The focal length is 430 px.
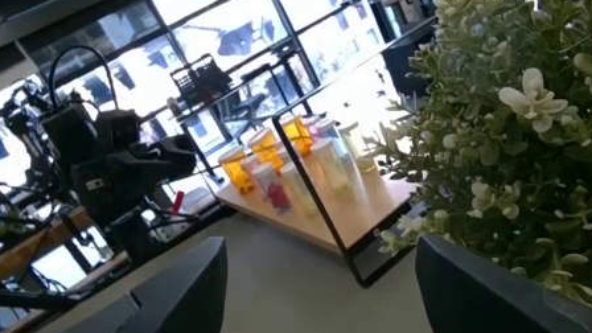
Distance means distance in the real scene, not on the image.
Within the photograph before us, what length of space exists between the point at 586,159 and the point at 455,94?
57 mm

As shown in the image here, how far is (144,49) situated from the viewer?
382.3cm

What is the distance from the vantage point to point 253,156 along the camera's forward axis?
63.2cm

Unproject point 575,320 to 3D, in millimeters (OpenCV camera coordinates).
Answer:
(42, 23, 63)

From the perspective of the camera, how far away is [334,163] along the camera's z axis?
0.49 m

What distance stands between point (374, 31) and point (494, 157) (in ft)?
13.22

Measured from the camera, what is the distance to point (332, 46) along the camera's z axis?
13.107 ft

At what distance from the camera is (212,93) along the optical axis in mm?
3943

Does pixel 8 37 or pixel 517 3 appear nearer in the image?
pixel 517 3

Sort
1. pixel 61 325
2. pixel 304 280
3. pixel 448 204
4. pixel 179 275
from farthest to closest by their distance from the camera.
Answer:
pixel 61 325 > pixel 304 280 > pixel 448 204 > pixel 179 275

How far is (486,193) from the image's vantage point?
161mm

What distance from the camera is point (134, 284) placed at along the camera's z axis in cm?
63.8

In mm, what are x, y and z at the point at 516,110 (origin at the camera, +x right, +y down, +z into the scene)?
(72, -18, 142)

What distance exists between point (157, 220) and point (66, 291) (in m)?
0.18

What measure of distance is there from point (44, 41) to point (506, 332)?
13.905 ft

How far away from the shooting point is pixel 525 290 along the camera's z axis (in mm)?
73

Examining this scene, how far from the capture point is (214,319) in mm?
91

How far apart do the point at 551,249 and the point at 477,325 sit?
0.10m

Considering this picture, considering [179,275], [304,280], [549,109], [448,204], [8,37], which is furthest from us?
[8,37]

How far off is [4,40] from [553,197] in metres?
4.26

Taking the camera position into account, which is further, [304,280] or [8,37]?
[8,37]

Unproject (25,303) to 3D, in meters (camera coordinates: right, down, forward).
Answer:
(-0.410, 0.207, 0.636)

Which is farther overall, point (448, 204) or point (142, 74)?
point (142, 74)
